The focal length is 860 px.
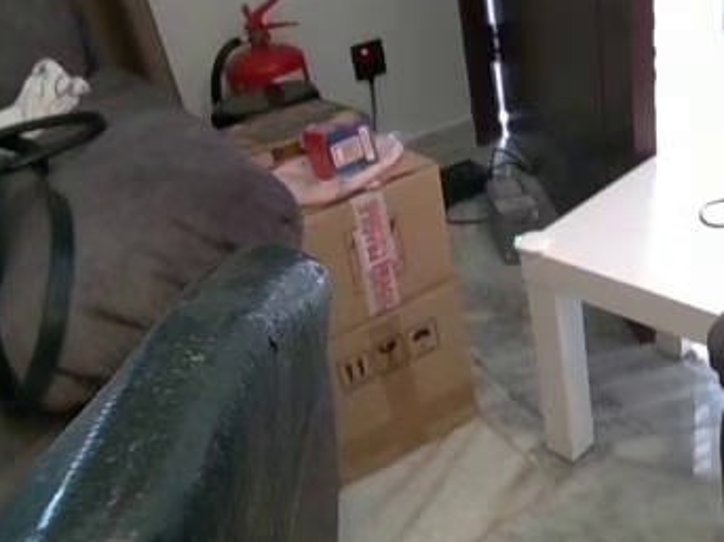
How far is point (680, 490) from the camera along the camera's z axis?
1103 mm

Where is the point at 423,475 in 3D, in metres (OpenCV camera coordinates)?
(0.089, 0.293, 1.232)

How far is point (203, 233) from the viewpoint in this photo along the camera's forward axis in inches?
31.01

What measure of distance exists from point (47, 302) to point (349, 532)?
572mm

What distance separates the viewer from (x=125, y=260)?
777mm

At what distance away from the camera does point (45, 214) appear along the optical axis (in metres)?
0.860

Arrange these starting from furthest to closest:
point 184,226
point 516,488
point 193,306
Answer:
1. point 516,488
2. point 184,226
3. point 193,306

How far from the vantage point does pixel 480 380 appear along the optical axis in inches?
54.10

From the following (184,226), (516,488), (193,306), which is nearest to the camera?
(193,306)

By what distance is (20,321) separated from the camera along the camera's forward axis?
0.801 metres

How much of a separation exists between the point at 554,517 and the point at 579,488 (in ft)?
0.196

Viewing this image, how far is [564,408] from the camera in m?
1.128

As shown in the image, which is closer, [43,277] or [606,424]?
[43,277]

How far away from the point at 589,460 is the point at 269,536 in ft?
3.853

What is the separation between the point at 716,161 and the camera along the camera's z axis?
1.131 m

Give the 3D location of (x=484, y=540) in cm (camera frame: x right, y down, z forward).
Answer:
(16.0, 35.1, 111.1)

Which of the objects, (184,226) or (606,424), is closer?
(184,226)

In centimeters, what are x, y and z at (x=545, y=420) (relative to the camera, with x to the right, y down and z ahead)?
(25.6, 21.1, 117.8)

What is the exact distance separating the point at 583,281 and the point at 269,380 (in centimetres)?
94.3

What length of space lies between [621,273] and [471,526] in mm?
413

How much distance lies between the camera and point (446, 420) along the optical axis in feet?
4.185

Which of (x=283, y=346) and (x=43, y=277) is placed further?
(x=43, y=277)

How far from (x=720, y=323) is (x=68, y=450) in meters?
0.545
